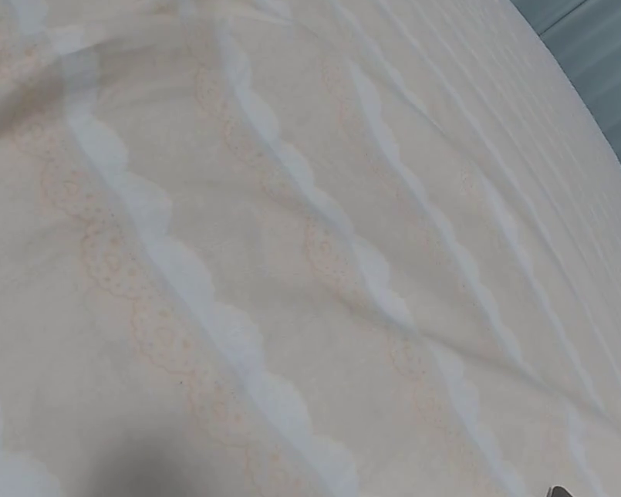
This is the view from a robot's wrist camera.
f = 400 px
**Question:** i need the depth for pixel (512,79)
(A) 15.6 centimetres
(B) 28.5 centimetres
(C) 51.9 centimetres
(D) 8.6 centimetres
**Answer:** C

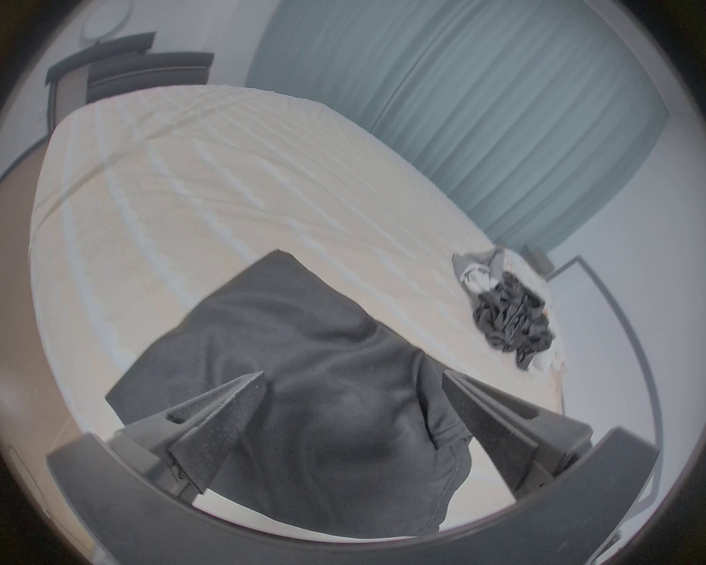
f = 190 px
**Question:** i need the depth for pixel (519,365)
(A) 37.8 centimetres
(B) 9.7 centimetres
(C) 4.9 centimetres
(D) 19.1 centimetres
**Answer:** A

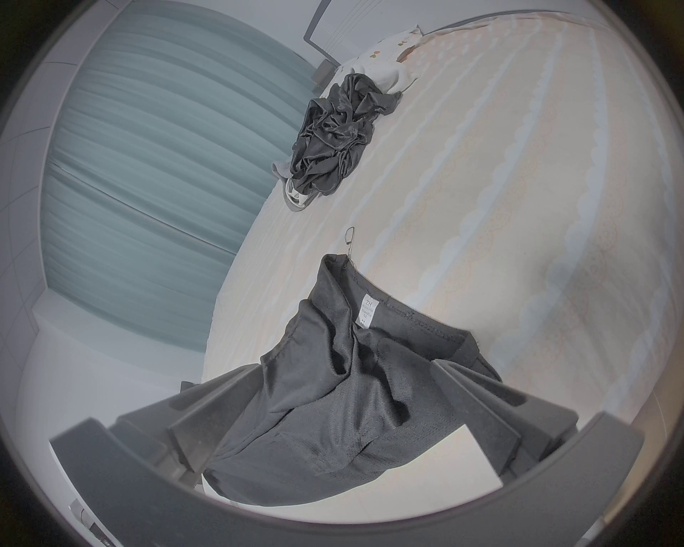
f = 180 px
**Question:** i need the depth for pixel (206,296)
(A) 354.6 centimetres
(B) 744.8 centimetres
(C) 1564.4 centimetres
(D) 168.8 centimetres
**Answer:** D

